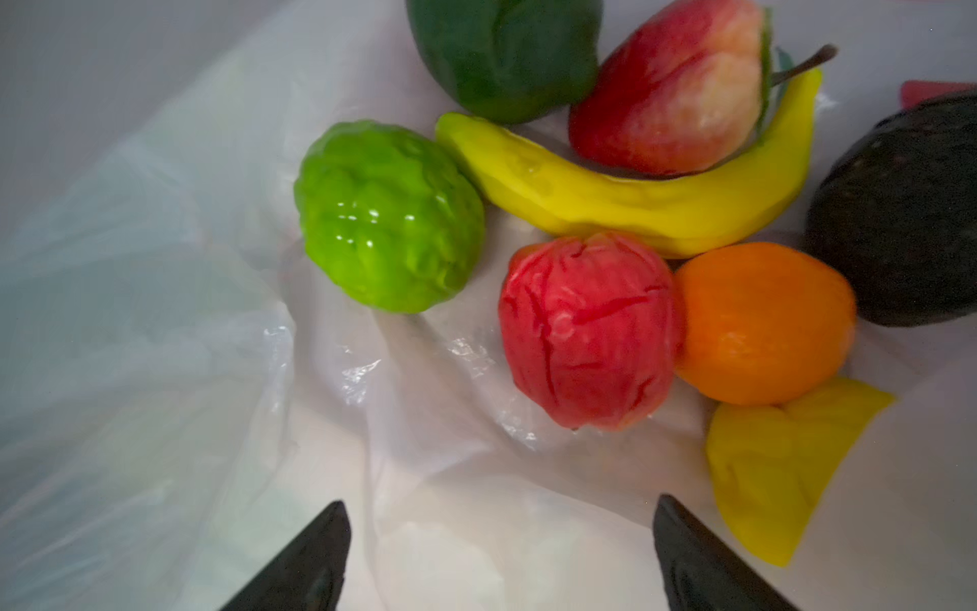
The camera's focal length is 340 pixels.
how far sideways is the bumpy green round fruit from the tool tip
Answer in m. Left by 0.035 metres
Would the hand remain short of the orange following a 0.02 metres forward move along its axis? Yes
how far is the dark rough avocado at column 890, row 227 away from the gripper tips
Answer in m. ~0.156 metres
What's the left/right, up/down, in/out move that gets the jaws onto the curved yellow banana at column 690, row 215, in m? Right by 0.079 metres, up by 0.060 metres, forward by 0.079 metres
left or right for the orange Right
How far does the hand have to reach forward to get level with the bumpy green round fruit, in m? ~0.057 metres
As the gripper's camera sees it, which way, up or down, to aim at the bumpy green round fruit? Up
